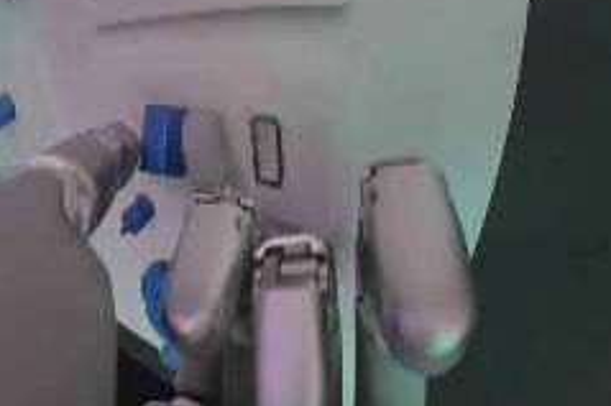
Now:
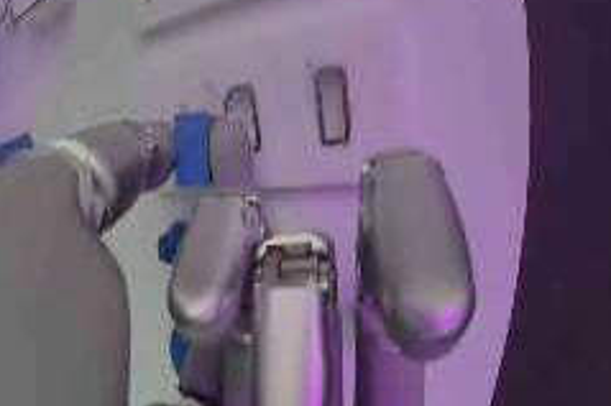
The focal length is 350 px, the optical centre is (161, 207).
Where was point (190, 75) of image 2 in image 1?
[140, 79]
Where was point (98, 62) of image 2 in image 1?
[60, 41]
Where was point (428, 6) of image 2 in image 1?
[391, 74]
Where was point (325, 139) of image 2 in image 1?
[262, 177]
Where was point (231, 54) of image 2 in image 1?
[176, 71]
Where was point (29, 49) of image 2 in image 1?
[0, 10]
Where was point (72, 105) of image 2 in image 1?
[44, 74]
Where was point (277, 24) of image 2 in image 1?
[220, 52]
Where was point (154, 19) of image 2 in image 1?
[103, 18]
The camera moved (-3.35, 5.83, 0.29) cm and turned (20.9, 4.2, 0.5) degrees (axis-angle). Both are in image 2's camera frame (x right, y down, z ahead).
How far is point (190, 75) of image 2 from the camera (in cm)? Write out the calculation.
In image 1: (140, 79)
Lens distortion: too large to triangulate
Depth ≈ 15.1 cm
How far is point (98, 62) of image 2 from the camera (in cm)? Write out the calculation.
In image 1: (60, 41)
Lens distortion: too large to triangulate
Depth ≈ 18.2 cm
